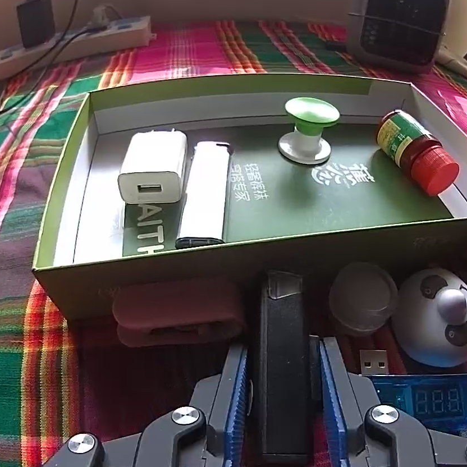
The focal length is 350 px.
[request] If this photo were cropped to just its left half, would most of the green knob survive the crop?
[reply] no
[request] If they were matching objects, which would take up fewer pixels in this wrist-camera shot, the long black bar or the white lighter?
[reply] the white lighter
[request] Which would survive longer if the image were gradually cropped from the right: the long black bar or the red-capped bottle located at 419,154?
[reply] the long black bar
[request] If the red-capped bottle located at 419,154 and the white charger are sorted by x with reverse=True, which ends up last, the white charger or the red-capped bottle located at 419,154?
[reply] the white charger
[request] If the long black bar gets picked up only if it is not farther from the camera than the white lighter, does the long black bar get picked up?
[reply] yes
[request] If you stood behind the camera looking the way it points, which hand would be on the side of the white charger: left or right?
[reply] left
